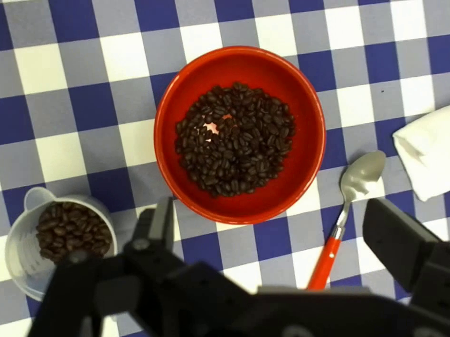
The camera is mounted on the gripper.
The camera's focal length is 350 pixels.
Given a 8 centimetres finger opening, is the orange bowl at 239,209 narrow enough? Format: JSON
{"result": false}

With the orange bowl at 239,209 as the goal, is the required motion of the white towel at 444,147 to the left or to the right in the image? Format: JSON
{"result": "left"}

Does the white towel at 444,147 need to move down or up in the image so that it reaches the orange bowl at 239,209? Format: JSON
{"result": "down"}

